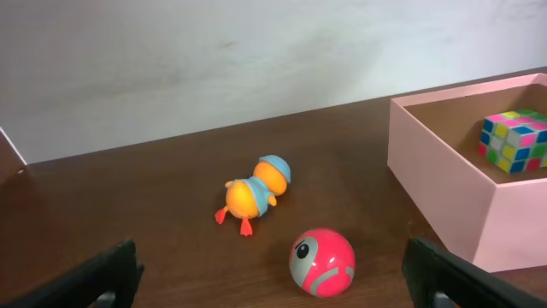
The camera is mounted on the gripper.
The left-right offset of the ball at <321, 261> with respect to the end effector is 4 cm to the right.
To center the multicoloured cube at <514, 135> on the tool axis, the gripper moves 28 cm to the right and 5 cm down.
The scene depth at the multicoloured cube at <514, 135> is 32 cm.
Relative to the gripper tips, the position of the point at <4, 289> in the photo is lower.
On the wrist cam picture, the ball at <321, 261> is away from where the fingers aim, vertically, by 10 cm down.
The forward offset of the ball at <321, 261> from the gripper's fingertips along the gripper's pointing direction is 9 cm.
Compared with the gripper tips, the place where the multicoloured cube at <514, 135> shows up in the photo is higher.
